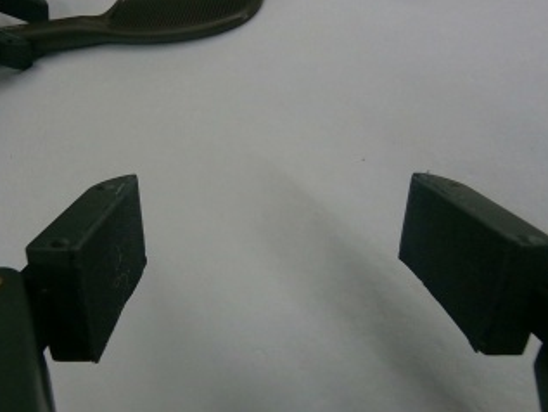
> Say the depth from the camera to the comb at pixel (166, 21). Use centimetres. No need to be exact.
23 centimetres.
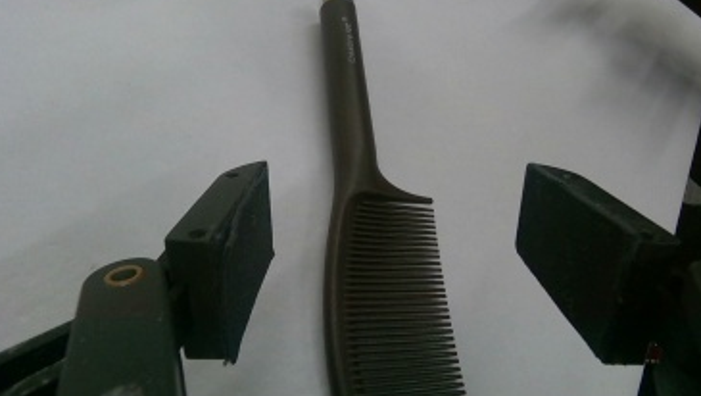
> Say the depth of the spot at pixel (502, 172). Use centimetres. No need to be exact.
22 centimetres.
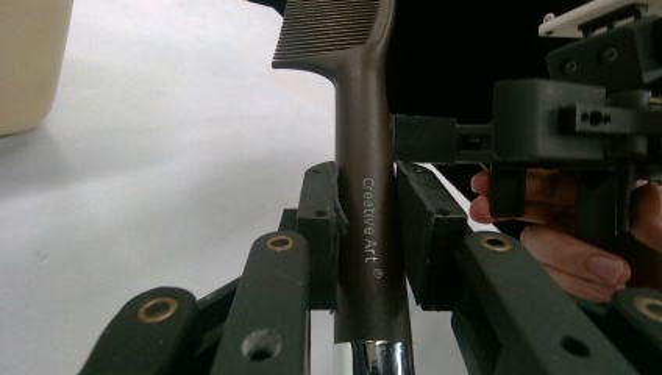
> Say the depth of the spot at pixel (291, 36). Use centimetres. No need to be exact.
14 centimetres.
